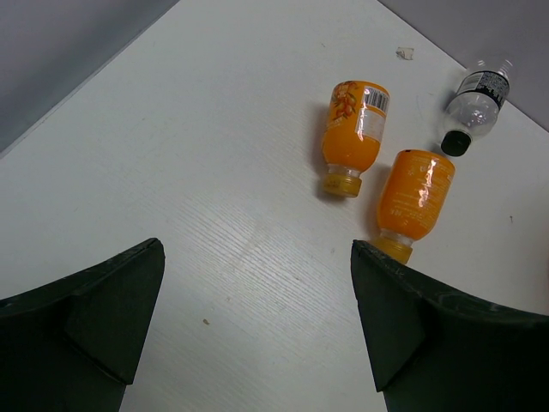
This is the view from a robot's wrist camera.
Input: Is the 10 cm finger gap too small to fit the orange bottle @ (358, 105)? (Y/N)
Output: N.
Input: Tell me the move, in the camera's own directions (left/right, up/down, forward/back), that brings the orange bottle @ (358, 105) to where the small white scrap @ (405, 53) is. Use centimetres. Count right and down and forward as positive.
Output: [10.0, -11.2, 12.6]
